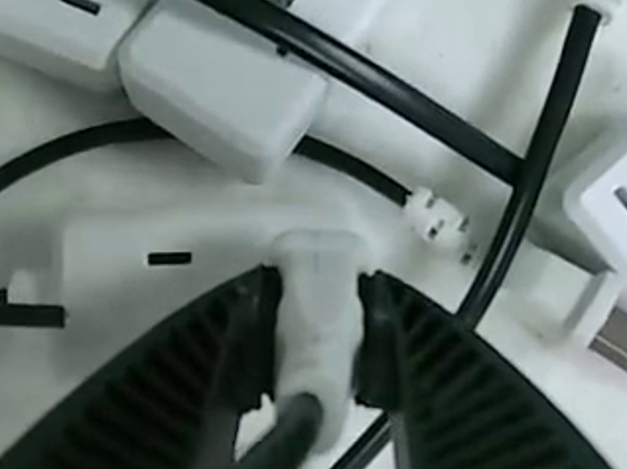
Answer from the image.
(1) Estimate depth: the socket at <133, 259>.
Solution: around 15.6cm
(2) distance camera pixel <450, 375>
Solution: around 10.9cm
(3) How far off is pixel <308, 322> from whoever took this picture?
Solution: around 12.3cm
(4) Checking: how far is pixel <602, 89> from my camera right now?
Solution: around 16.8cm
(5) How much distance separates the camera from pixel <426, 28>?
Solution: around 16.4cm
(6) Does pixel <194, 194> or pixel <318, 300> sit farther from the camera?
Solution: pixel <194, 194>
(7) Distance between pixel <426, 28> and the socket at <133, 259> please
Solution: around 6.8cm
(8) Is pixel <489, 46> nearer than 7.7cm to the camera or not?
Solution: no
